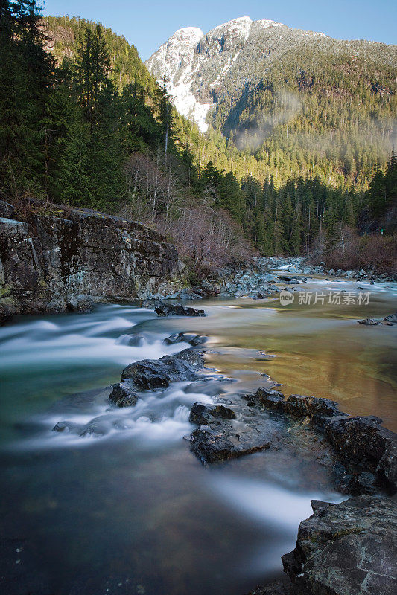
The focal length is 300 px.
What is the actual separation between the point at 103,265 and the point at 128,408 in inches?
404

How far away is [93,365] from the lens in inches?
296

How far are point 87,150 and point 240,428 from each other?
63.9ft

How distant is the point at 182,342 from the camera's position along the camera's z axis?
376 inches

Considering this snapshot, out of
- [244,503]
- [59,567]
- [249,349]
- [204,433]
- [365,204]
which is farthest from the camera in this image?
[365,204]

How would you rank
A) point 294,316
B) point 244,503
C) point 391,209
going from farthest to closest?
point 391,209 > point 294,316 > point 244,503

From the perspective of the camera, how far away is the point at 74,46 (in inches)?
3147

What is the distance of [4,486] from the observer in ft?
10.6

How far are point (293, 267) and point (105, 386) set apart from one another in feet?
153

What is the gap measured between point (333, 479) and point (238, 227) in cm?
4394

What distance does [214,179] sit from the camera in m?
45.6

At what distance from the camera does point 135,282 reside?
51.5 feet

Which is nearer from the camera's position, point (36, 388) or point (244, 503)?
point (244, 503)

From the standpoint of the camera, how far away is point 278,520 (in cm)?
285

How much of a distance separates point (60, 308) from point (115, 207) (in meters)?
12.9

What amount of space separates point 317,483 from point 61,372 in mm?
5774

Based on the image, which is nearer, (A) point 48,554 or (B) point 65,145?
(A) point 48,554

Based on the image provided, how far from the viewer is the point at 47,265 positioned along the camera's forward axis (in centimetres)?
1196

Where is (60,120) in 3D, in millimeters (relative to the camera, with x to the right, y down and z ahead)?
(-8404, -10789, 18562)

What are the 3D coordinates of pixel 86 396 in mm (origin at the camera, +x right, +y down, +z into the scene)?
(-2048, 1809, 5578)

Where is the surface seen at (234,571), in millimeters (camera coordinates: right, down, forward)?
(273, 2100, 2328)

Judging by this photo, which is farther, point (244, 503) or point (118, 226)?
point (118, 226)

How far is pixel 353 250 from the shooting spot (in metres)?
42.5
